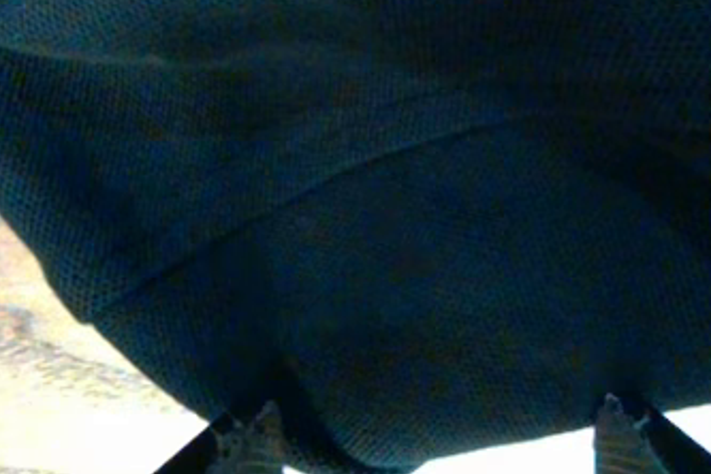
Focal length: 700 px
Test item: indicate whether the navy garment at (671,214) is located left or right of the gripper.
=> Right
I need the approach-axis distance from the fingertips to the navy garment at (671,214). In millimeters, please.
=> About 12 mm
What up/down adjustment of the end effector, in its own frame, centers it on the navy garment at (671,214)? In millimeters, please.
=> 27 mm up
